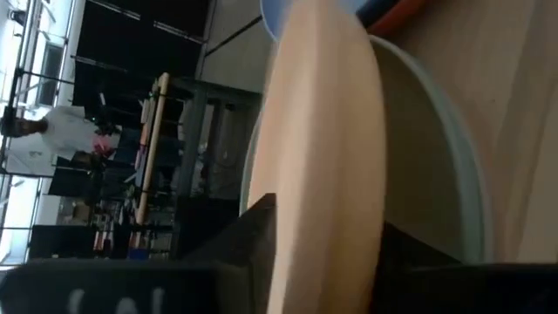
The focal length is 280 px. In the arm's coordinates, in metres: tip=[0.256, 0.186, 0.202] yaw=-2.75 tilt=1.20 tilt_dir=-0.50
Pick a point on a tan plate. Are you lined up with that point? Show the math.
Tan plate: at (327, 157)
Where the gripper would land if it went straight down: (530, 250)
Gap right in the picture ≈ 0.038 m (measured parallel to the ground, though from here the point appears left of the landing spot)
Gap up in the picture ≈ 0.001 m
Picture right, in the arm's axes = (cos(yaw), sin(yaw)) = (cos(-2.75), sin(-2.75)) = (-0.924, -0.382)
Picture up, in the arm's axes = (-sin(yaw), cos(yaw)) = (0.382, -0.924)
Move = gap right * picture right + gap up * picture up = 0.038 * (-0.924, -0.382) + 0.001 * (0.382, -0.924) = (-0.035, -0.015) m
Target = tip + move = (0.256, 0.186) + (-0.035, -0.015) = (0.221, 0.171) m
Length of the move = sqrt((-0.035)^2 + (-0.015)^2) = 0.038 m
Lined up (within 0.02 m)? 0.038 >= 0.02, so no
